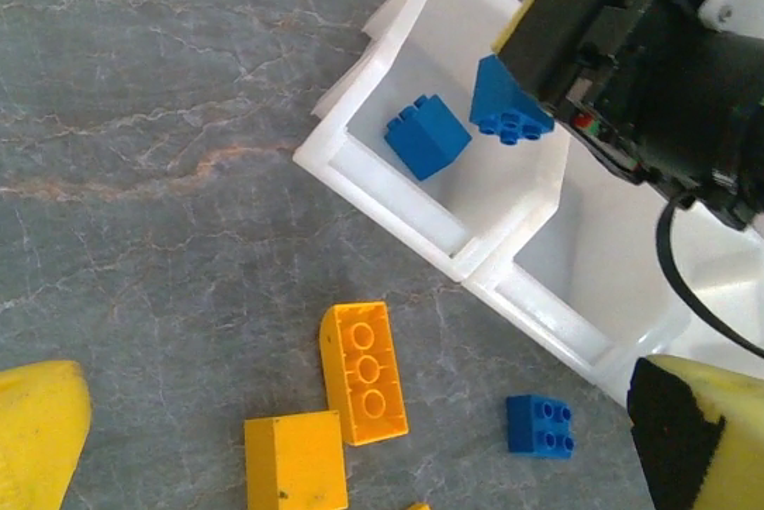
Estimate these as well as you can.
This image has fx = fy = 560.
Question: How far are the fingers' ends from the blue lego @ <428, 137>?
Answer: 26.2 cm.

Question: left/right distance from the fingertips to the yellow lego @ <356, 334>
Answer: Right by 0.1 cm.

Question: Is the yellow lego @ <356, 334> beyond where the jaws end up after a 30 cm advance along their pointing direction? Reply YES or NO.
Answer: NO.

Question: Tell me the sideways offset of the blue brick @ <505, 113> relative to the end effector.
Answer: Right by 7.6 cm.

